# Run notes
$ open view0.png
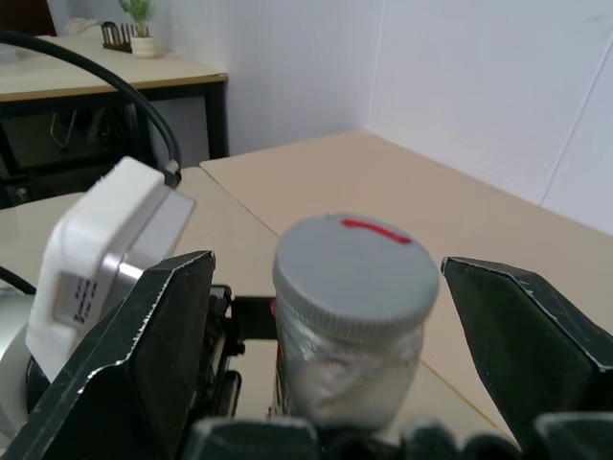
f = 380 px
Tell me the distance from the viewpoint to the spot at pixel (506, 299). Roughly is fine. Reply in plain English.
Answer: 8 centimetres, roughly.
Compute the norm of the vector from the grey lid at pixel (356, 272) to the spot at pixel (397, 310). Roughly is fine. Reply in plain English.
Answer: Just about 1 centimetre.
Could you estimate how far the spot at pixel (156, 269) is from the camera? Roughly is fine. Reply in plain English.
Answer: The camera is 8 centimetres from the spot at pixel (156, 269).
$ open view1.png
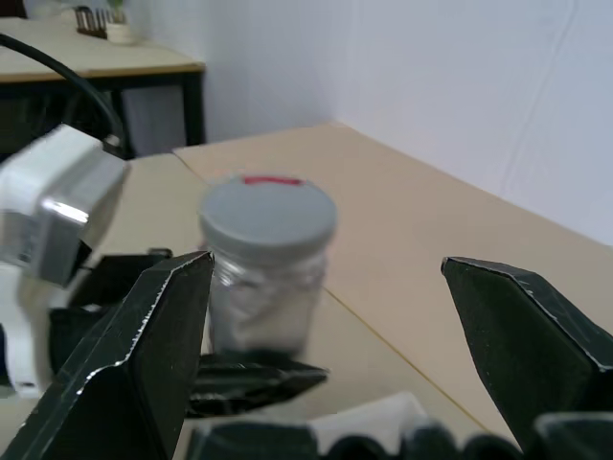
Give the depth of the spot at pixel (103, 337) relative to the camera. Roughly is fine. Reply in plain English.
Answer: Depth: 6 centimetres.
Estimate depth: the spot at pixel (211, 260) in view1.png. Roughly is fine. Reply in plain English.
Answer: About 10 centimetres.
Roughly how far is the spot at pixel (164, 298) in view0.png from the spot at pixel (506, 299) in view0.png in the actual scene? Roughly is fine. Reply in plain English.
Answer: Roughly 7 centimetres in a straight line.
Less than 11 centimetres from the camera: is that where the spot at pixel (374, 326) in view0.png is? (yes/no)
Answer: yes
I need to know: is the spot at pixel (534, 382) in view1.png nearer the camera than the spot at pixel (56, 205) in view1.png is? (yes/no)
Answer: yes
